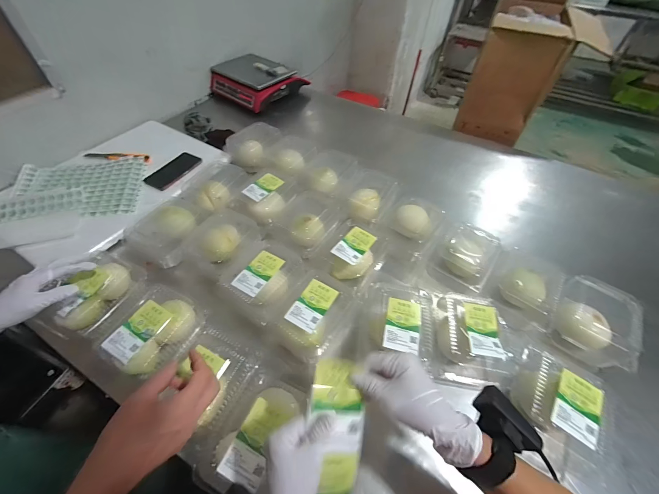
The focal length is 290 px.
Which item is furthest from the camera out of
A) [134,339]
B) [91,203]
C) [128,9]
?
[128,9]

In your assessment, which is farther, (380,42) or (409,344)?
(380,42)

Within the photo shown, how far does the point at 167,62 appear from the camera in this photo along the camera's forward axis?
1.04m

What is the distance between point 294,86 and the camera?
1.23 m

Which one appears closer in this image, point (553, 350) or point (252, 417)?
point (252, 417)

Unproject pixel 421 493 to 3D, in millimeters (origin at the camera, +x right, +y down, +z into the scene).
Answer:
(216, 581, 675)

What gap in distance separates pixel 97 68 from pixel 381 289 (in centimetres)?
106.0

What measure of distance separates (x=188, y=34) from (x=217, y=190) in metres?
0.74

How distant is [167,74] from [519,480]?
1413mm

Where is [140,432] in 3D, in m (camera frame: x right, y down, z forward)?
(-0.181, 0.178, 0.274)

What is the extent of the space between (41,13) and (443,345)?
48.22 inches

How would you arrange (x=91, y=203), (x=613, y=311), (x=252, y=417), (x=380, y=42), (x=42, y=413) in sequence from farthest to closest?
1. (x=380, y=42)
2. (x=42, y=413)
3. (x=91, y=203)
4. (x=613, y=311)
5. (x=252, y=417)

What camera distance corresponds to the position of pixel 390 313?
0.54 metres

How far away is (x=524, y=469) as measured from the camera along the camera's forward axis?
308mm

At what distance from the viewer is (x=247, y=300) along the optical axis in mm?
554

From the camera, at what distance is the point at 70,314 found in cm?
52.8

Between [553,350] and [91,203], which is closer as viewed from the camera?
[553,350]

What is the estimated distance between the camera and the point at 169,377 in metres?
0.33

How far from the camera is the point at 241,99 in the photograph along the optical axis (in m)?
1.17

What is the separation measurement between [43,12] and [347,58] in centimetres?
174.5

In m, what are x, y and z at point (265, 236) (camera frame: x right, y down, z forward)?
(-0.159, -0.027, 0.710)

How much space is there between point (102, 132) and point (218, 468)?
41.81 inches

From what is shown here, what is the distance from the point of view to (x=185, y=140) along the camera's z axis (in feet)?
3.21
